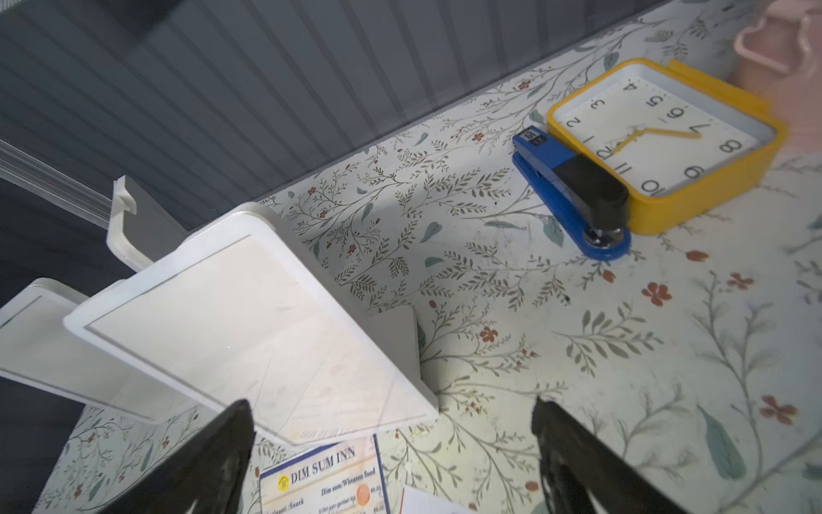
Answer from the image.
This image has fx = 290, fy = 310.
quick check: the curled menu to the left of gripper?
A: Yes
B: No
A
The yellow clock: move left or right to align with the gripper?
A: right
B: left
B
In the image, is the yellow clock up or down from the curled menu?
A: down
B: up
B
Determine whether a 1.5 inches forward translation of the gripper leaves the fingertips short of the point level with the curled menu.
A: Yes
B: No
A
